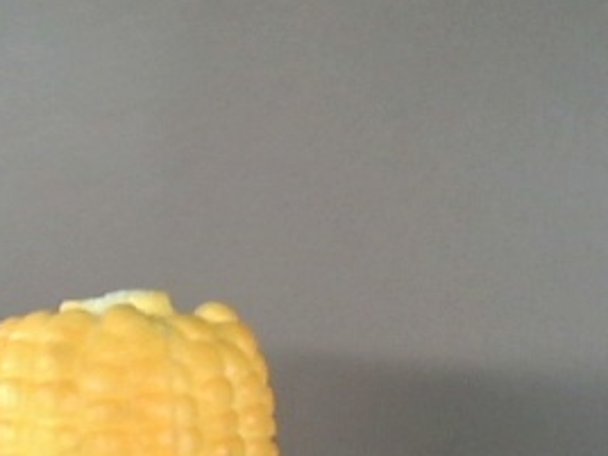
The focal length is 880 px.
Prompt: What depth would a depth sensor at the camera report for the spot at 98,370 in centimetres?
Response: Its depth is about 12.6 cm.

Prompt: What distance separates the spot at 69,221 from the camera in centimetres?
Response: That's 28.7 cm.

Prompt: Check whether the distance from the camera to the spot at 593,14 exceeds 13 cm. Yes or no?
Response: yes

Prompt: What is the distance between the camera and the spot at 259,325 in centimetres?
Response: The spot at 259,325 sits about 29.0 cm away.

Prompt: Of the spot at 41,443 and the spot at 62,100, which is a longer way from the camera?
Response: The spot at 62,100, I'd say.

